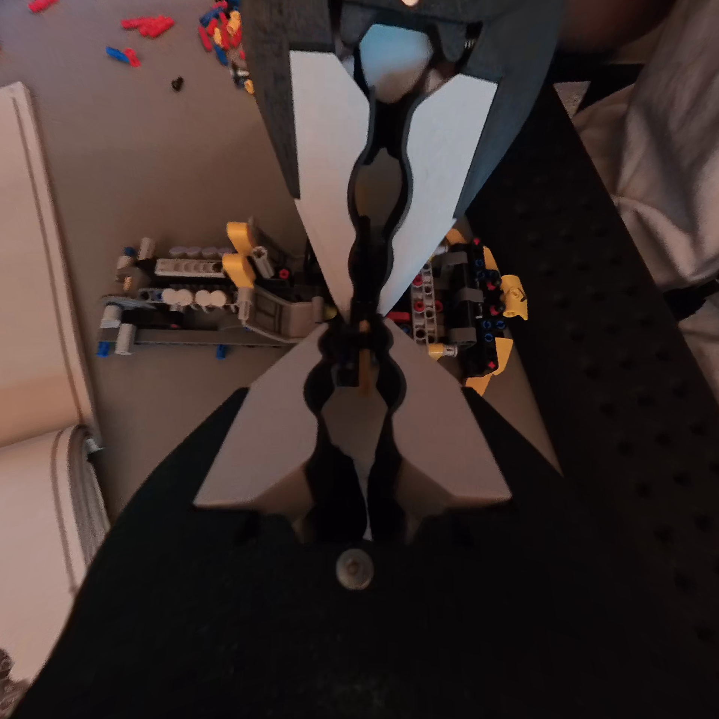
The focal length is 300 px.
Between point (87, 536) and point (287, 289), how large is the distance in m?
0.149

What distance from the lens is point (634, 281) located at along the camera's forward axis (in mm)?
192

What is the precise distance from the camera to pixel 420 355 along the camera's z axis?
4.48 inches

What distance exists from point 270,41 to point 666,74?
24.0 centimetres

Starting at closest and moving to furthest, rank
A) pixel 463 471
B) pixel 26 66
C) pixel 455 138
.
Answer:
pixel 463 471 < pixel 455 138 < pixel 26 66

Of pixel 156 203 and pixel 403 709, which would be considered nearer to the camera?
pixel 403 709

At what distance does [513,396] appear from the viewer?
0.614 feet

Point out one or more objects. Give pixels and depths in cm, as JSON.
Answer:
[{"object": "thin yellow rod", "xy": [364, 367], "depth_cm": 14.5}, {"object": "black perforated mat", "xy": [622, 389], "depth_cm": 17.2}, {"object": "partly built lego model", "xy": [202, 296], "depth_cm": 14.6}]

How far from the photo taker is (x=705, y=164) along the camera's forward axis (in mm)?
165

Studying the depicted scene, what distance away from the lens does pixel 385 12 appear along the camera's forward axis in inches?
3.35

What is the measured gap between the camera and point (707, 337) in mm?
201

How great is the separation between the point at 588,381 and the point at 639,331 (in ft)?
0.165

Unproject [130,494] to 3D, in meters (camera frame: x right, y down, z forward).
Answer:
(-0.119, 0.071, 0.157)

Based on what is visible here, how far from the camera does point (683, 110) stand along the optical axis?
173mm

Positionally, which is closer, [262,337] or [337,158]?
[337,158]

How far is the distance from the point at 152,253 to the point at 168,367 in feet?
0.223

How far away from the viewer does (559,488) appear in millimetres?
67

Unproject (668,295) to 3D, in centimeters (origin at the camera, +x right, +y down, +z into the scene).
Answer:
(20.7, -4.3, 20.2)
